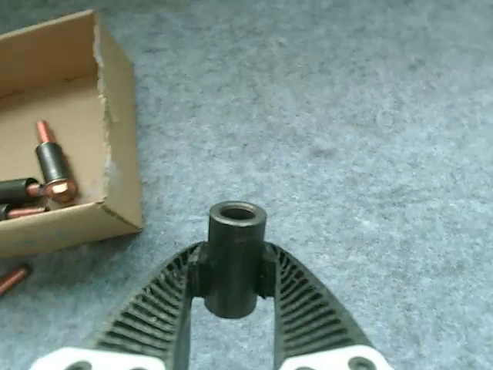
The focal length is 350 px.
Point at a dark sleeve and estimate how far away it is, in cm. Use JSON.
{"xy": [235, 232], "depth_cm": 10.7}
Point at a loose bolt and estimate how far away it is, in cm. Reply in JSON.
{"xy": [11, 280], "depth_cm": 22.1}
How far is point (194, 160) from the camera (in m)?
0.242
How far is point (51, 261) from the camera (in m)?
0.229
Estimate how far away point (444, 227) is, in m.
0.201
